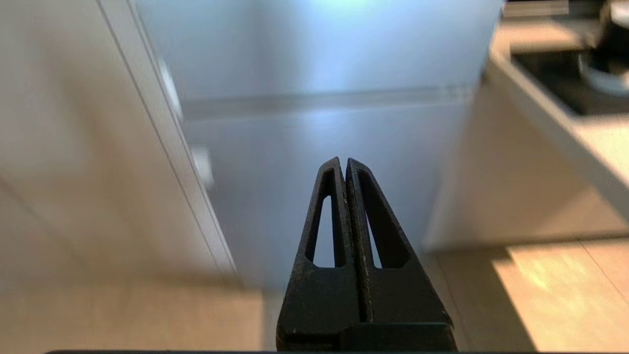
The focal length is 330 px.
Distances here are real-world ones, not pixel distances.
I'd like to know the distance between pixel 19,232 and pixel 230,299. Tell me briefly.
~674 mm
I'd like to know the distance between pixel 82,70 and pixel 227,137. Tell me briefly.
~318 mm
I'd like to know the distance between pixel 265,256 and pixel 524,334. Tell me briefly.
~939 mm
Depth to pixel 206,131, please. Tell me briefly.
Maybe 694 mm.
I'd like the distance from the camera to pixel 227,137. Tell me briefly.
Looks like 710 mm.
